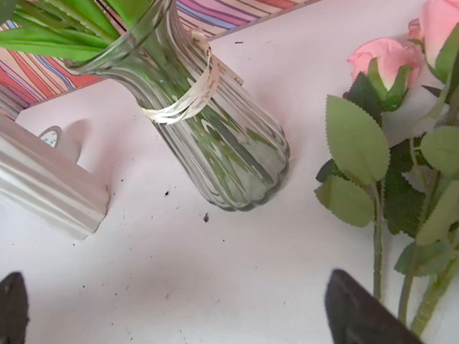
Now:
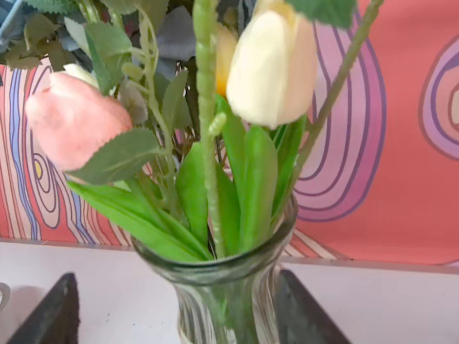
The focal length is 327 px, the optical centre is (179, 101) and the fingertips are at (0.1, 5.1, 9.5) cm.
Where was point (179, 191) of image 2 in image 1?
[73, 7]
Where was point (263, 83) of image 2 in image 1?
out of view
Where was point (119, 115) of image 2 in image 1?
out of view
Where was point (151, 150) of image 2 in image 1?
out of view
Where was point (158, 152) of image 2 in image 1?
out of view
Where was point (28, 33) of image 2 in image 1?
out of view
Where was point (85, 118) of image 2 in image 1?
out of view
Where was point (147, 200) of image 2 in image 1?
[41, 27]
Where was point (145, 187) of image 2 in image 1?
[35, 17]
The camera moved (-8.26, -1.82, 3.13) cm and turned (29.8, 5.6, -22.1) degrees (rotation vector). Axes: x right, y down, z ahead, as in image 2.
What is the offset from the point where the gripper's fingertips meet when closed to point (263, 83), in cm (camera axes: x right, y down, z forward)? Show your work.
In image 1: out of view, so can't triangulate
Depth ~ 11.4 cm
Right of the camera = (x - centre x) * depth / focal length = (263 - 179) * 11.4 / 327 = 2.9 cm
Down from the camera = (y - centre y) * depth / focal length = (83 - 101) * 11.4 / 327 = -0.6 cm
From the fingertips = (right, down, depth) - fingertips = (2.9, -0.6, 11.4) - (0.1, 5.1, 9.5) = (2.8, -5.7, 1.9) cm
Would closing now pinch that exact spot? no
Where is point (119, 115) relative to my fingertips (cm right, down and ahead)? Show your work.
In image 1: out of view, so can't triangulate
Depth ~ 13.5 cm
Right of the camera = (x - centre x) * depth / focal length = (119 - 179) * 13.5 / 327 = -2.5 cm
Down from the camera = (y - centre y) * depth / focal length = (115 - 101) * 13.5 / 327 = 0.6 cm
From the fingertips = (right, down, depth) - fingertips = (-2.5, 0.6, 13.5) - (0.1, 5.1, 9.5) = (-2.6, -4.5, 4.0) cm
Would closing now pinch that exact spot? no
